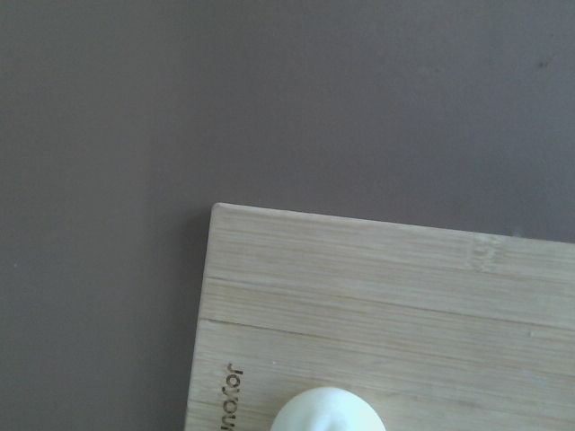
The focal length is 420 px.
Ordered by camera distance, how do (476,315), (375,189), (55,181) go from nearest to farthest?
(476,315) < (375,189) < (55,181)

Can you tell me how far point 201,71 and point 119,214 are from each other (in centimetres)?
10.0

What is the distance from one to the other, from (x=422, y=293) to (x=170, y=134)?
170 millimetres

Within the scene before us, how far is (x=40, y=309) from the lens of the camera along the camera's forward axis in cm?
25.9

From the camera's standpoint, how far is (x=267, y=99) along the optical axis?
0.244 metres

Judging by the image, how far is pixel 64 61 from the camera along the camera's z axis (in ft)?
0.853

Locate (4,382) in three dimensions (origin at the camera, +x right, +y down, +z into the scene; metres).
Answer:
(-0.180, 0.106, 0.261)

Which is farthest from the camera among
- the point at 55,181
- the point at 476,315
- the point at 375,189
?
the point at 55,181

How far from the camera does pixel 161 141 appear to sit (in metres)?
0.251

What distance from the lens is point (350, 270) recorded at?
0.219 m

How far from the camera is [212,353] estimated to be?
226mm

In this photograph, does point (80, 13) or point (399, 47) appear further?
point (80, 13)

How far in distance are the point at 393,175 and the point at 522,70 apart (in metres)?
0.090

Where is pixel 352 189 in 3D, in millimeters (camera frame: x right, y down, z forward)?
(36, -14, 237)

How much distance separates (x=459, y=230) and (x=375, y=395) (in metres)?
0.099

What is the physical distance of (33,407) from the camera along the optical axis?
0.847 ft

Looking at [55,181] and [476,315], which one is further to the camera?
[55,181]

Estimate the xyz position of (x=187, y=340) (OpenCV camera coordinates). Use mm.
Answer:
(-60, 75, 246)

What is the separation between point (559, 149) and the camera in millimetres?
224

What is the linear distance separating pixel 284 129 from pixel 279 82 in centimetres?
2.8

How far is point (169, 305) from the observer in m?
0.248

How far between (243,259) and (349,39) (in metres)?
0.139
